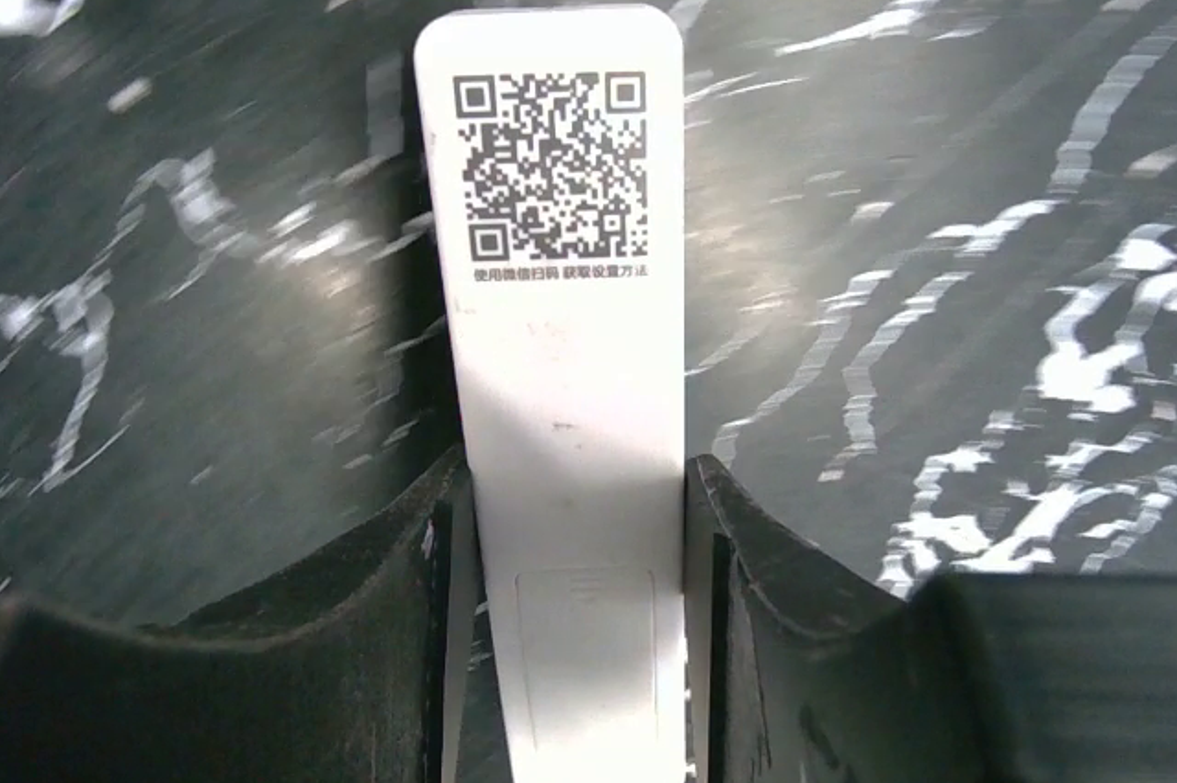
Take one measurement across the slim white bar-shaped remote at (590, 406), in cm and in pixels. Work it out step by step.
Physical size: about 3.5 cm
Edge pixels: (459, 411), (682, 404)
Apparent size = sqrt((682 - 459)^2 + (411 - 404)^2) = 223 px
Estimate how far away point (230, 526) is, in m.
0.160
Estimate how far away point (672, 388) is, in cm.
12.7
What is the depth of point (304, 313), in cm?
14.8
